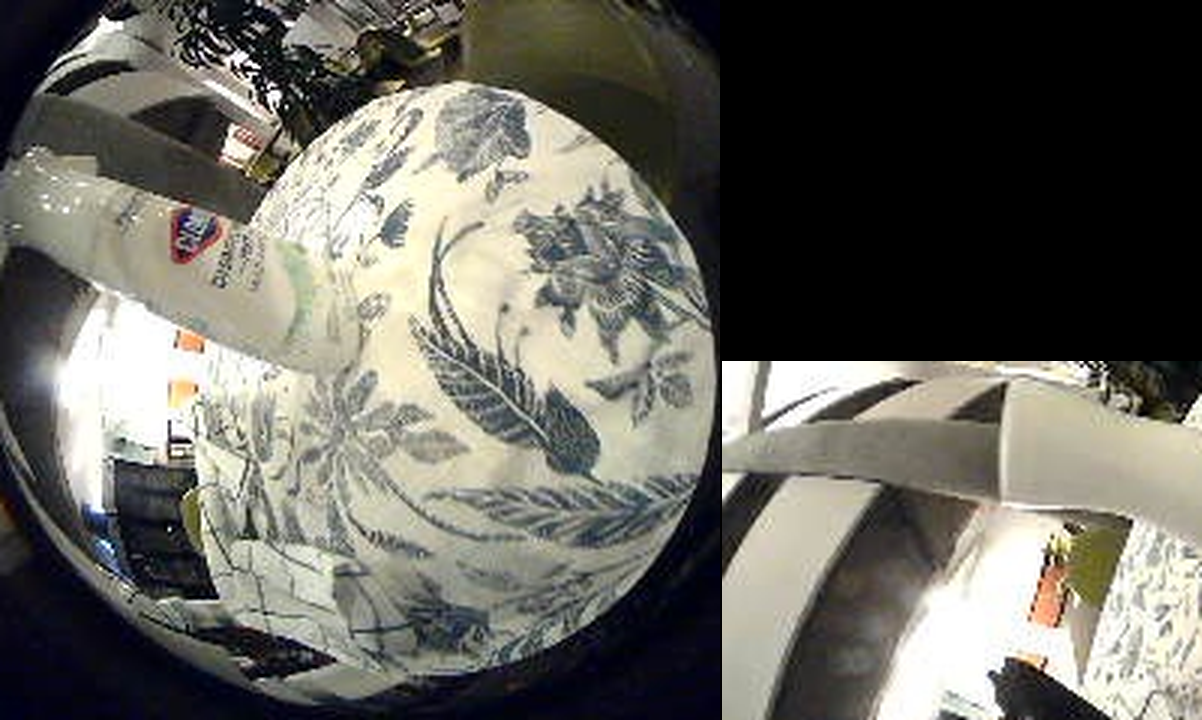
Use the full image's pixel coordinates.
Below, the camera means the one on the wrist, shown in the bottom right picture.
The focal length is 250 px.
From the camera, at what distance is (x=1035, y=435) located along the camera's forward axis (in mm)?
75

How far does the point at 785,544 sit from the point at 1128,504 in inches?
94.06

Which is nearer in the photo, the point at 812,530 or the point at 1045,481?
the point at 1045,481

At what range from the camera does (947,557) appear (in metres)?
3.202

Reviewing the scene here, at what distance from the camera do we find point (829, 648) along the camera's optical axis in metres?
1.836

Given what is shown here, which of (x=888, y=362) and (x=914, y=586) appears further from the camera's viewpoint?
(x=888, y=362)

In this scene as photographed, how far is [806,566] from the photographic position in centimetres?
174.7

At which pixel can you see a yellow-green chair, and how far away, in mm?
(1098,563), 1268 mm

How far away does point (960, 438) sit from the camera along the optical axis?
1712 millimetres

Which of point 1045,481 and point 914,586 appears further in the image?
point 914,586

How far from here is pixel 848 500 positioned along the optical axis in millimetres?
2018

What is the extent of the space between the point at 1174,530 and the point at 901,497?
2237 mm

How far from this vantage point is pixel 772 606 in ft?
5.299

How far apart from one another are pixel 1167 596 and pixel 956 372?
16.308 ft

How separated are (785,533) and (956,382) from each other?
10.420ft

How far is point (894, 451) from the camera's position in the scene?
1858mm

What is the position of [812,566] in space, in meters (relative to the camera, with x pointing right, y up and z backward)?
(-1.130, -0.168, -1.736)

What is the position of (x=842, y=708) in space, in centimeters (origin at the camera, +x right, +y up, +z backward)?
(-126.8, -165.3, -206.3)
